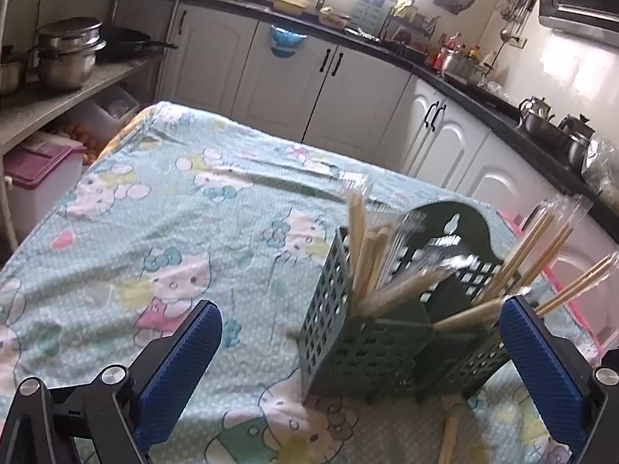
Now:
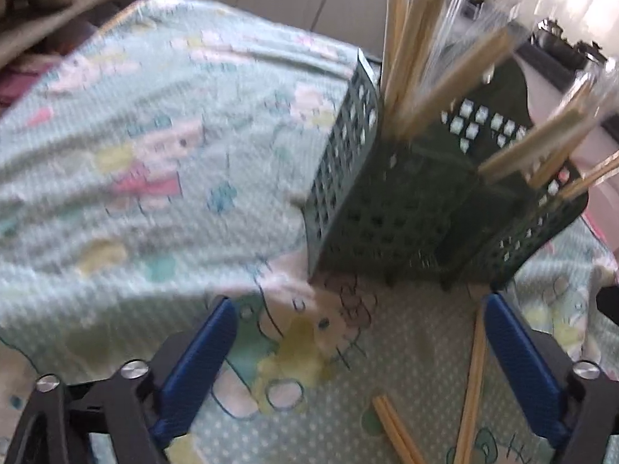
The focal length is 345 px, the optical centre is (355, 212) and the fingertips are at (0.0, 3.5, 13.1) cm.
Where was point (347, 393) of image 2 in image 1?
out of view
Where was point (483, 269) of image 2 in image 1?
[453, 384]
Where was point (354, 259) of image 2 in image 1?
[339, 386]
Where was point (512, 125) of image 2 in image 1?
[477, 261]
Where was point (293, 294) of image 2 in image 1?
[289, 417]
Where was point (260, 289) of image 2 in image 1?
[263, 414]
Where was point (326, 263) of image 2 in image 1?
[316, 389]
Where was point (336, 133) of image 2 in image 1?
[320, 291]
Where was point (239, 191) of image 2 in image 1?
[243, 326]
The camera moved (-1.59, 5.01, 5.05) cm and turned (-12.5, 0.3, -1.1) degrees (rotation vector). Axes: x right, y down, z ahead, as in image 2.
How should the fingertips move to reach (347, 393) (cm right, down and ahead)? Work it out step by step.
Same point in image 1: out of view, so can't triangulate
Depth ~ 16.8 cm
Right of the camera ~ -0.4 cm
Down from the camera ~ 9.8 cm
From the fingertips = (right, down, depth) - fingertips = (-0.4, 9.8, 16.8) - (0.0, 3.5, 13.1) = (-0.4, 6.3, 3.7) cm
Would closing now pinch that exact spot? no
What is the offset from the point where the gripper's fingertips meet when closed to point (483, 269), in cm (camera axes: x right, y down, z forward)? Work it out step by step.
Same point in image 1: (453, 384)
Lens distortion: too large to triangulate
Depth ~ 25.6 cm
Right of the camera ~ 10.1 cm
Down from the camera ~ 4.5 cm
From the fingertips = (right, down, depth) - fingertips = (10.1, 4.5, 25.6) - (0.0, 3.5, 13.1) = (10.1, 1.0, 12.5) cm
Would closing now pinch that exact spot? no
